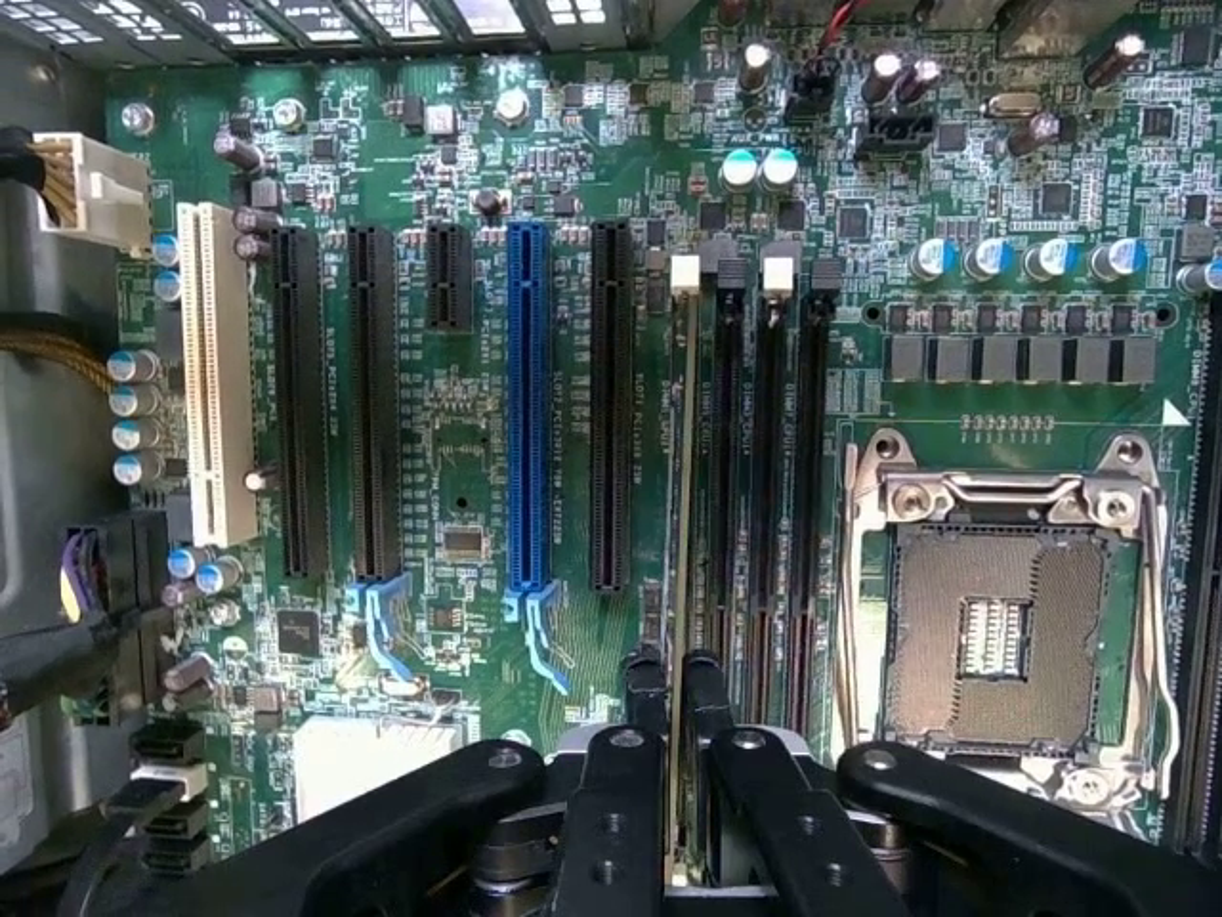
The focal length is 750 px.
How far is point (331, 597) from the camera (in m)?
0.205
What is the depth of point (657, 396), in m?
0.188
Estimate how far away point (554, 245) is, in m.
0.188
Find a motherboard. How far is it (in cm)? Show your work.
Position in the image: (774, 342)
Edges: (114, 434), (1208, 416)
Span in pixels = sqrt((1208 - 114)^2 + (434 - 416)^2) = 1094 px
True span: about 27.2 cm
Depth = focal length * true span / span in pixels = 750 * 27.2 / 1094 = 18.6 cm
